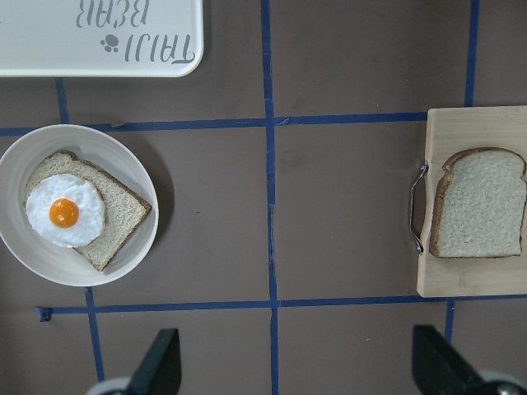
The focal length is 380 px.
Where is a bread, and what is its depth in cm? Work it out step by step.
Location: (482, 189)
Endpoints: (474, 256), (485, 147)
Span in pixels = √((485 - 474)² + (256 - 147)²) = 110 px
Real span ≈ 13.3 cm
Distance from the camera = focal length × real span / span in pixels = 380 × 13.3 / 110 = 45.9 cm
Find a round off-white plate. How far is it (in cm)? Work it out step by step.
Location: (58, 263)
Endpoints: (79, 126), (79, 285)
Span in pixels = 285 - 126 = 159 px
Real span ≈ 19.8 cm
Distance from the camera = focal length × real span / span in pixels = 380 × 19.8 / 159 = 47.3 cm
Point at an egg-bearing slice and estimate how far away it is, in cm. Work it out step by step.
Location: (64, 205)
Endpoints: (27, 213), (104, 208)
Span in pixels = √((104 - 27)² + (213 - 208)²) = 77 px
Real span ≈ 9.3 cm
Distance from the camera = focal length × real span / span in pixels = 380 × 9.3 / 77 = 45.9 cm
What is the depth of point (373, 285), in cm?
50.5
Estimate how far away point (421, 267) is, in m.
0.49
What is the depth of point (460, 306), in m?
0.51
